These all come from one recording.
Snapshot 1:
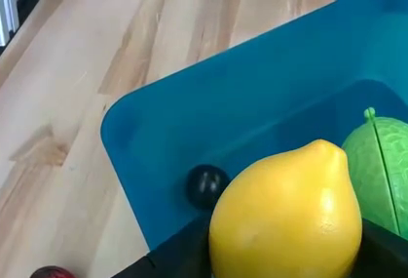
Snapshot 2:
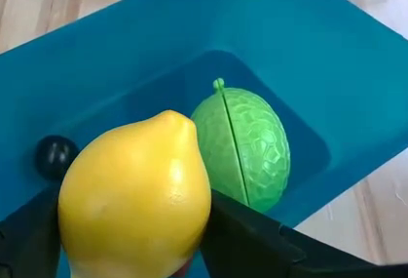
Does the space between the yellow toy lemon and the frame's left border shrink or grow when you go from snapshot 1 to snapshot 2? shrink
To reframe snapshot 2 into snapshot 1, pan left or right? left
